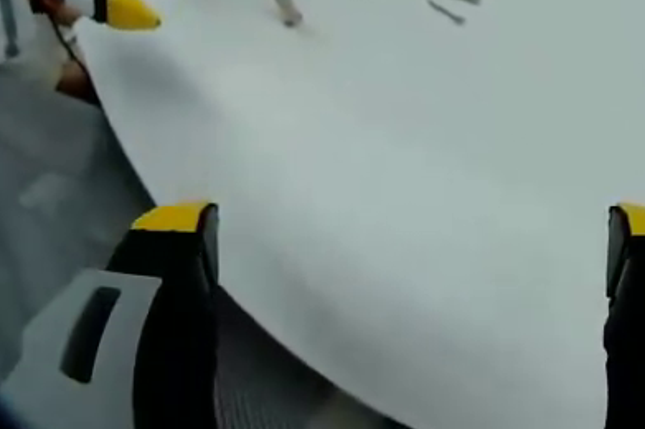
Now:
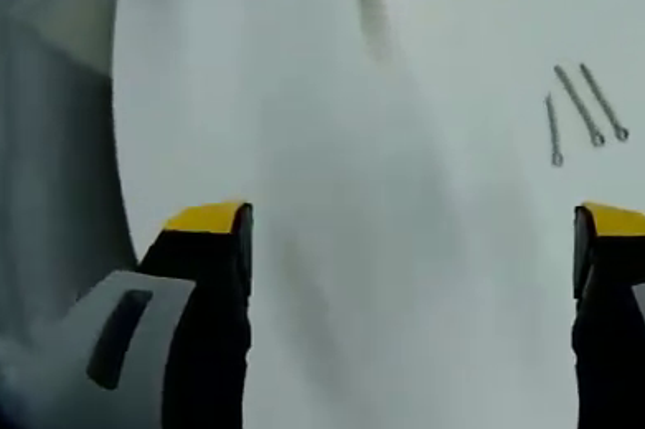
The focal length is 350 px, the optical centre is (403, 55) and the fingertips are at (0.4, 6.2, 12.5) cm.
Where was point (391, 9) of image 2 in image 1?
[313, 24]
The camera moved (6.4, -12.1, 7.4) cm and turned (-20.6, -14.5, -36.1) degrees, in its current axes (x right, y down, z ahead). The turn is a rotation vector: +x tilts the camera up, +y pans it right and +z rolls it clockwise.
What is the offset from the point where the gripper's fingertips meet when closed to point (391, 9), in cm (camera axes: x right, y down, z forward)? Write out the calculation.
Match in image 1: (313, 24)
Lens distortion: small
With the camera's turn undone = (313, 24) rotated by (20.6, 14.5, 36.1) degrees = (474, -128)
Shift in y = -128 - 9 = -137 px
Pixels from centre = -128 - 55 = -183 px
Depth = (focal length * move down - pixels from centre * move ahead) / shift = (350 * (-12.1) - (-183) * 7.4) / (-137) = (-4235 - (-1354.2)) / (-137) = -2880.8 / (-137) = 21.0 cm
Right of the camera = (x - centre x) * depth / focal length = (391 - 403) * 21.0 / 350 = -0.7 cm
Down from the camera = (y - centre y) * depth / focal length = (9 - 55) * 21.0 / 350 = -2.8 cm
Offset = (right, down, depth) - fingertips = (-0.7, -2.8, 21.0) - (0.4, 6.2, 12.5) = (-1.1, -9.0, 8.5) cm
Between the fingers? no
